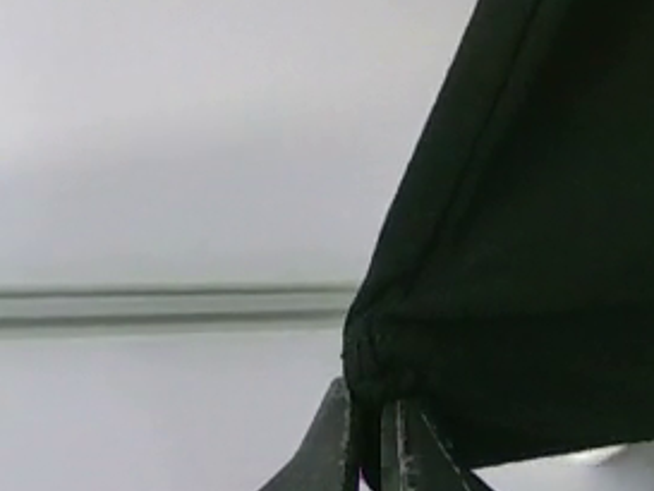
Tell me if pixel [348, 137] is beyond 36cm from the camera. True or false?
True.

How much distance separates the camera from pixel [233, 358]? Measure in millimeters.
Roughly 717mm.

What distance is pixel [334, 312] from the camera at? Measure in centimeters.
Roughly 77.9cm.

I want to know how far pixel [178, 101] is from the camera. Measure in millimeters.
Roughly 663mm.

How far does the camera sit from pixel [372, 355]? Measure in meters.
Roughly 0.143m.

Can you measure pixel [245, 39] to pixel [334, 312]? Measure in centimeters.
Roughly 24.0cm.

